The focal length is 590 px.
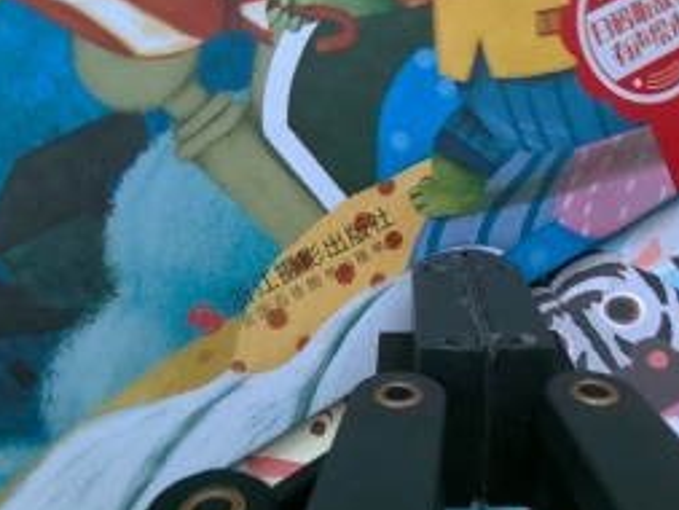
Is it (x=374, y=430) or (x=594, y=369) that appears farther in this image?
(x=594, y=369)

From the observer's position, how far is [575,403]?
0.065 metres

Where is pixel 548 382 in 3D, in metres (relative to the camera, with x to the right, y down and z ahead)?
(0.026, 0.016, 0.070)

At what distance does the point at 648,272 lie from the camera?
0.358ft

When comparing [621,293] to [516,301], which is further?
[621,293]

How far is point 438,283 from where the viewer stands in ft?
0.294

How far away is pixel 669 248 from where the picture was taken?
0.111m

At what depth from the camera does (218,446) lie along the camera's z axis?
4.39 inches

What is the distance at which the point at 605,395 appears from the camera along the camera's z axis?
0.220 ft

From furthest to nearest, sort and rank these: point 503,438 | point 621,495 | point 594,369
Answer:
1. point 594,369
2. point 503,438
3. point 621,495

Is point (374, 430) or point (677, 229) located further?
point (677, 229)

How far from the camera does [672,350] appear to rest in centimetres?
9.9

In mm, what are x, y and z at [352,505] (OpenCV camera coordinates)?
(1, 22, 52)

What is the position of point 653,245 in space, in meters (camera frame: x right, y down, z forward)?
(0.064, -0.002, 0.112)

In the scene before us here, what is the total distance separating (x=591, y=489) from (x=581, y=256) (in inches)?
2.78

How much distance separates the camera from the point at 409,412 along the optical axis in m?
0.065

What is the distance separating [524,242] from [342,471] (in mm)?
76

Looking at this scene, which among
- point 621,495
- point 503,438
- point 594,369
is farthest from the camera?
point 594,369

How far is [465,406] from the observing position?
7.4 cm

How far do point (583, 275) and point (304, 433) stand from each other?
63 millimetres

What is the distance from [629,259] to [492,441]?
0.195 ft
